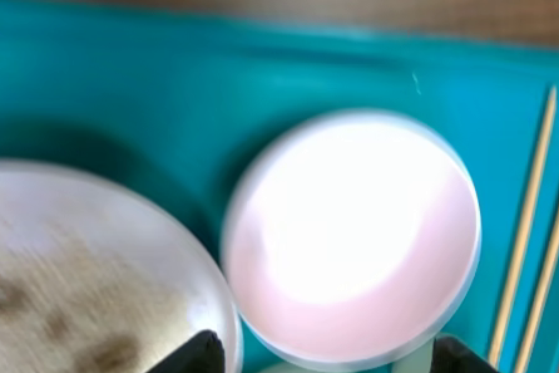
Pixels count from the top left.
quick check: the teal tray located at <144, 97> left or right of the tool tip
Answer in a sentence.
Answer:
The teal tray located at <144, 97> is positioned to the gripper's left.
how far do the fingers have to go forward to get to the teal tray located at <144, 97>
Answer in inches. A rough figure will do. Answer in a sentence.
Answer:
Moving straight along its axis, the tool tip reaches the level of the teal tray located at <144, 97> after 5 in.
